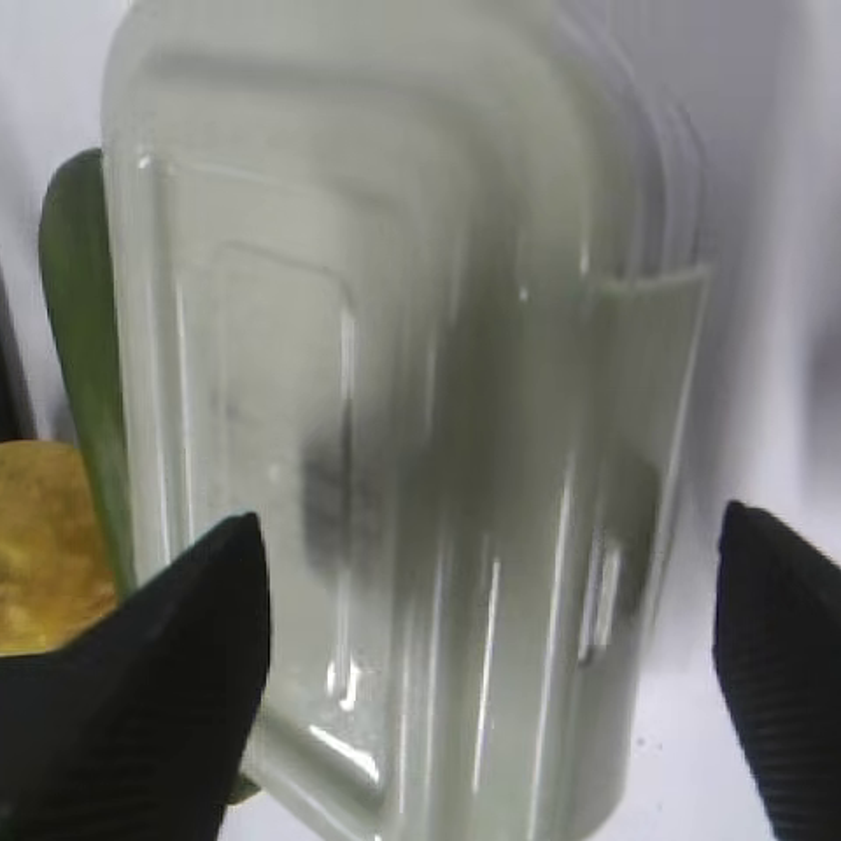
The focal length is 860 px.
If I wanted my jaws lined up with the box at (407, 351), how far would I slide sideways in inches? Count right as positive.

-0.4

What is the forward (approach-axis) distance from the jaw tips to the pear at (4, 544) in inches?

4.3

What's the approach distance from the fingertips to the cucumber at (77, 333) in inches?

3.8

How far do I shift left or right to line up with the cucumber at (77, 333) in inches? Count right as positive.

-3.8

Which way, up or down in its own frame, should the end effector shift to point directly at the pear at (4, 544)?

down

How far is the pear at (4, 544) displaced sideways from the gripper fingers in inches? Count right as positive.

-5.3

